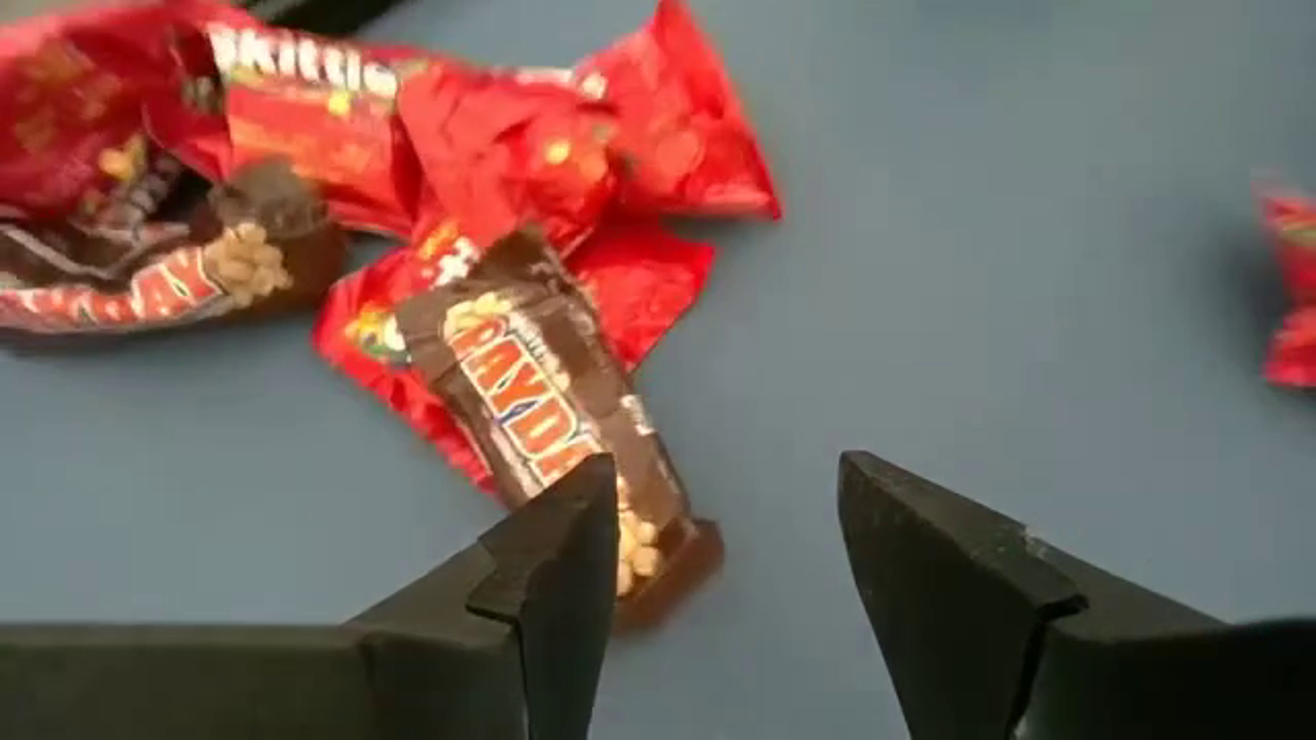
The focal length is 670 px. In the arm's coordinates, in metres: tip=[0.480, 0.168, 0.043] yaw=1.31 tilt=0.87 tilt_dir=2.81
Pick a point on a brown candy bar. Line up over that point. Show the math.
Brown candy bar: pixel (539, 430)
Spot straight below the gripper: (702, 545)
Offset right in the picture: about -0.035 m
Offset up in the picture: about 0.022 m
Picture right, in the arm's axes = (cos(yaw), sin(yaw)) = (cos(1.31), sin(1.31)) = (0.258, 0.966)
Picture up, in the arm's axes = (-sin(yaw), cos(yaw)) = (-0.966, 0.258)
Move = offset right * picture right + offset up * picture up = -0.035 * (0.258, 0.966) + 0.022 * (-0.966, 0.258) = (-0.030, -0.028) m
Goal = tip + move = (0.480, 0.168) + (-0.030, -0.028) = (0.450, 0.140) m
Distance to move = sqrt((-0.030)^2 + (-0.028)^2) = 0.041 m
Lined up already (within 0.02 m)? 0.041 >= 0.02, so no
